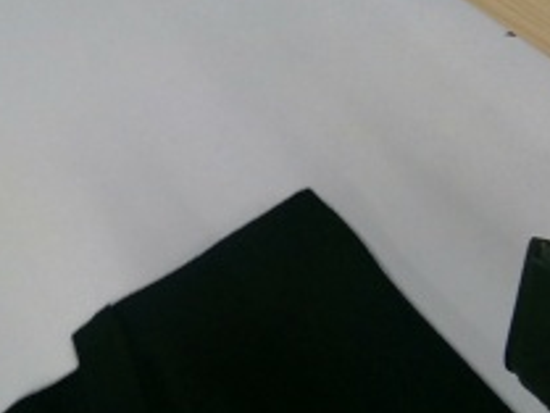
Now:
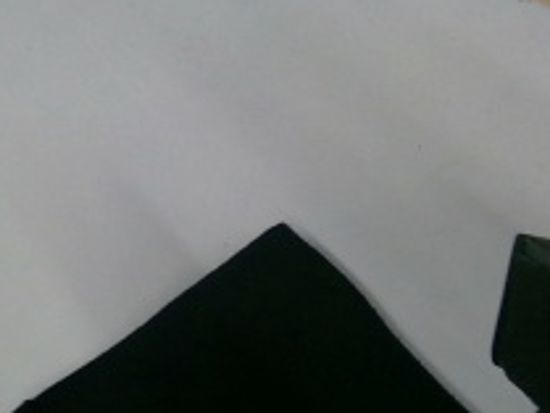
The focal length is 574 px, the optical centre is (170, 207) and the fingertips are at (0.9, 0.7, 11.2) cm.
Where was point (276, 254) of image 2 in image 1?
[300, 217]
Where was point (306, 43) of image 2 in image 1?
[332, 55]
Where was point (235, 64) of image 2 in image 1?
[273, 68]
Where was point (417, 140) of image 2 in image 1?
[415, 137]
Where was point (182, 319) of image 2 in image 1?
[205, 273]
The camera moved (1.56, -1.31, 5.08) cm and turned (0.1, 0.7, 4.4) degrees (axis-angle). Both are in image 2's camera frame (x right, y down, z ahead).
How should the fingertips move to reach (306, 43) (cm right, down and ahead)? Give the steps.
In image 1: (332, 55)
Lens distortion: small
Corrected for the turn = (332, 55) rotated by (-0.1, -0.7, -4.4) degrees = (312, 45)
Disparity in x = 312 - 306 = 6 px, too small to triangulate
Estimated depth: about 19.0 cm
Right of the camera = (x - centre x) * depth / focal length = (306 - 170) * 19.0 / 574 = 4.5 cm
Down from the camera = (y - centre y) * depth / focal length = (43 - 207) * 19.0 / 574 = -5.4 cm
From the fingertips = (right, down, depth) - fingertips = (4.5, -5.4, 19.0) - (0.9, 0.7, 11.2) = (3.6, -6.1, 7.8) cm
Is that point where the fingertips would close? no
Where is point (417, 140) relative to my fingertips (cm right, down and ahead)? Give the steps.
In image 1: (415, 137)
Lens distortion: small
Corrected for the turn = (415, 137) rotated by (-0.1, -0.7, -4.4) degrees = (401, 120)
Disparity in y = 120 - 140 = -20 px
Pixels from centre = 120 - 207 = -87 px
Depth = (focal length * move down - pixels from centre * move ahead) / disparity = (574 * (-1.31) - (-87) * 5.08) / (-20) = (-751.94 - (-441.96)) / (-20) = -309.98 / (-20) = 15.5 cm
Right of the camera = (x - centre x) * depth / focal length = (417 - 170) * 15.5 / 574 = 6.7 cm
Down from the camera = (y - centre y) * depth / focal length = (140 - 207) * 15.5 / 574 = -1.8 cm
From the fingertips = (right, down, depth) - fingertips = (6.7, -1.8, 15.5) - (0.9, 0.7, 11.2) = (5.8, -2.5, 4.3) cm
Is that point where the fingertips would close? no
